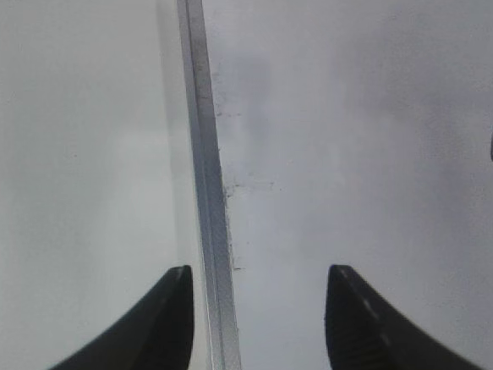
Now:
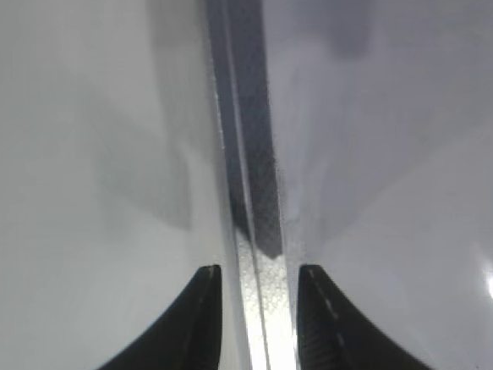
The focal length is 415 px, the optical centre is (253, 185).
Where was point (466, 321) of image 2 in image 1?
[337, 146]
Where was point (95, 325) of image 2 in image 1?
[102, 115]
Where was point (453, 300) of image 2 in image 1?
[326, 130]
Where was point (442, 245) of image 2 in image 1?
[314, 93]
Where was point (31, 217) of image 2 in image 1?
[80, 48]
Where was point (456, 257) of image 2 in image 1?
[324, 102]
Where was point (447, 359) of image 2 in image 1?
[327, 173]
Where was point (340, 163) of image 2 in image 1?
[248, 41]
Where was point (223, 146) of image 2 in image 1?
[184, 29]
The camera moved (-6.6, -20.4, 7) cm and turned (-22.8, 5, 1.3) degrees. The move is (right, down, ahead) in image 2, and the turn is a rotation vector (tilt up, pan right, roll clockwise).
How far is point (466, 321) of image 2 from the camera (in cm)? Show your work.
In image 1: (337, 146)
Lens distortion: small
Corrected for the turn = (337, 146) rotated by (22.8, -5, -1.3) degrees = (305, -37)
Shift in y = -37 − 321 = -358 px
Pixels from centre = -37 − 185 = -222 px
Depth = (focal length × move down − pixels from centre × move ahead) / shift = (415 × (-20.4) − (-222) × 7) / (-358) = (-8466 − (-1554)) / (-358) = -6912 / (-358) = 19.3 cm
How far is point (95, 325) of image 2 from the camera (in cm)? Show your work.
In image 1: (102, 115)
Lens distortion: small
Corrected for the turn = (102, 115) rotated by (22.8, -5, -1.3) degrees = (25, -81)
Shift in y = -81 − 325 = -406 px
Pixels from centre = -81 − 185 = -266 px
Depth = (focal length × move down − pixels from centre × move ahead) / shift = (415 × (-20.4) − (-266) × 7) / (-406) = (-8466 − (-1862)) / (-406) = -6604 / (-406) = 16.3 cm
